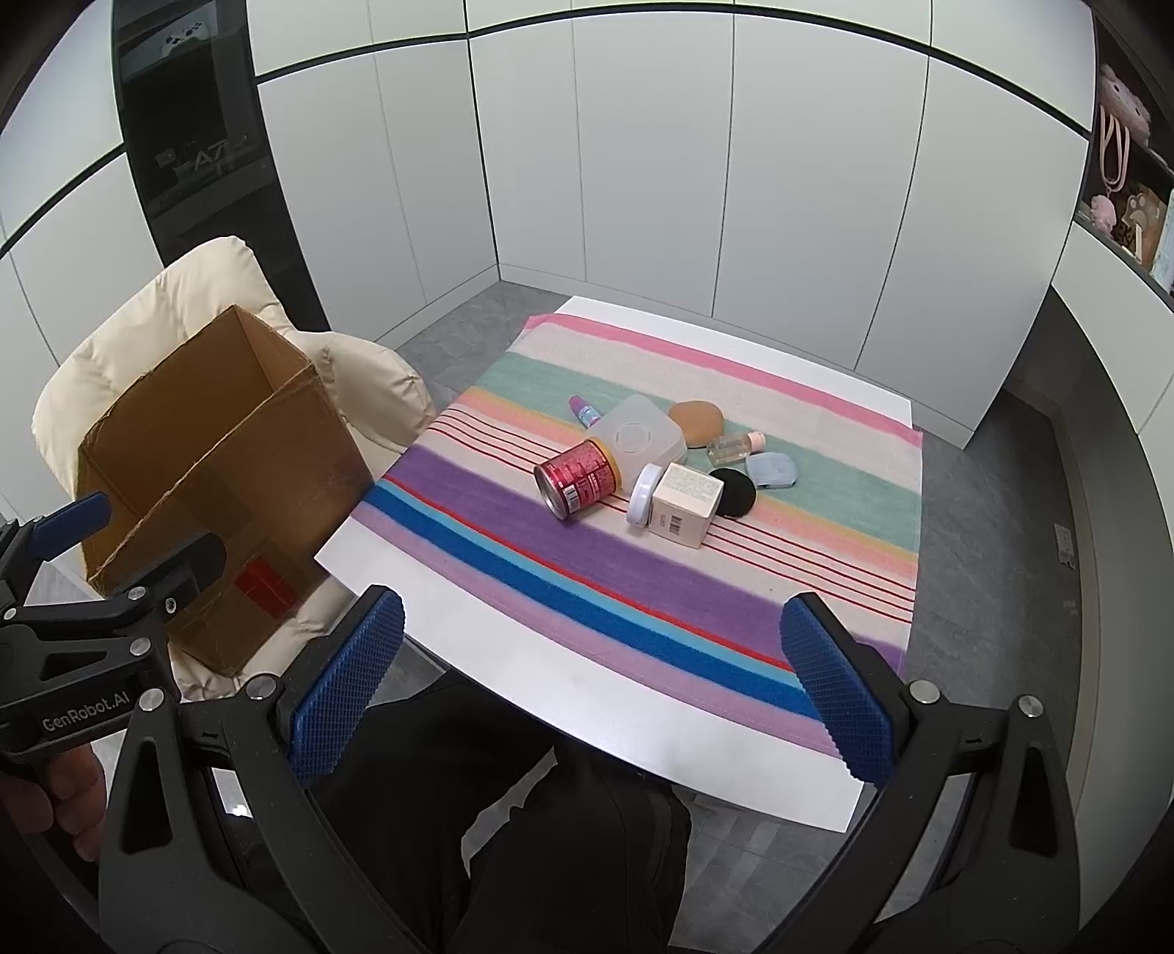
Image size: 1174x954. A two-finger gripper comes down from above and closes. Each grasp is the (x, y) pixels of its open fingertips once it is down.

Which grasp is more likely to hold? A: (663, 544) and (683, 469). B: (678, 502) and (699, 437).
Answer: A

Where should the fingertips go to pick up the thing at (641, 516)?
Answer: [[627, 495], [723, 523]]

